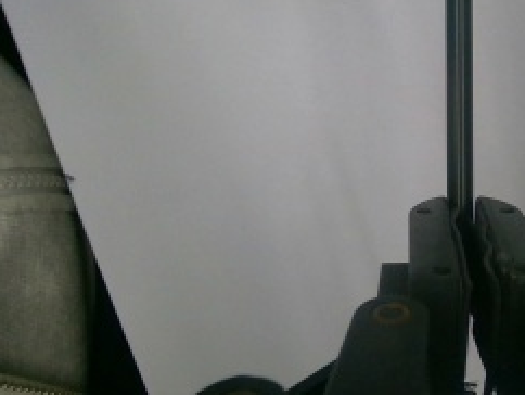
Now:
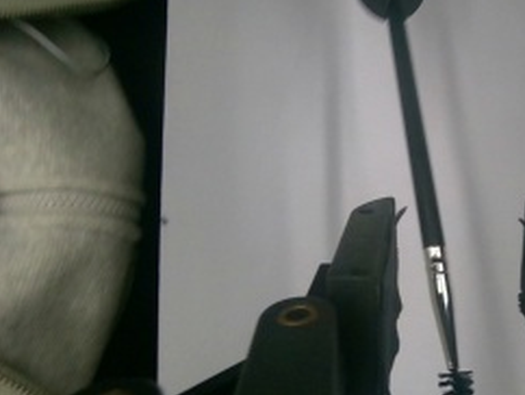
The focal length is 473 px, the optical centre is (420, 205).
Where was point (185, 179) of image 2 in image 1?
[72, 129]
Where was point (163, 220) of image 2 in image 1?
[69, 177]
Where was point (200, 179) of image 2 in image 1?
[88, 124]
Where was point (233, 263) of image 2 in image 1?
[157, 206]
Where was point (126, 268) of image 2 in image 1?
[72, 239]
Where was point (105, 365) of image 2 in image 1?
[93, 337]
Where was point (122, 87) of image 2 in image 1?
out of view
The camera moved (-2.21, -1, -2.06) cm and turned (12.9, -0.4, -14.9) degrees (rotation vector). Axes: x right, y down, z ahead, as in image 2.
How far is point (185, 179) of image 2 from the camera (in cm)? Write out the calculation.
Match in image 1: (72, 129)
Lens distortion: small
With the camera's turn undone = (72, 129) rotated by (-12.9, 0.4, 14.9) degrees = (104, 152)
Disparity in x = 104 - 185 = -81 px
Pixels from centre = 104 - 420 = -316 px
Depth = (focal length · move right - pixels from centre · move ahead) / disparity = (473 · (-2.21) - (-316) · (-2.06)) / (-81) = (-1045.33 - 650.96) / (-81) = -1696.29 / (-81) = 20.9 cm
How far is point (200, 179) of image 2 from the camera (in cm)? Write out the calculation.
Match in image 1: (88, 124)
Lens distortion: small
With the camera's turn undone = (88, 124) rotated by (-12.9, 0.4, 14.9) degrees = (121, 151)
Disparity in x = 121 - 200 = -79 px
Pixels from centre = 121 - 420 = -299 px
Depth = (focal length · move right - pixels from centre · move ahead) / disparity = (473 · (-2.21) - (-299) · (-2.06)) / (-79) = (-1045.33 - 615.94) / (-79) = -1661.27 / (-79) = 21.0 cm
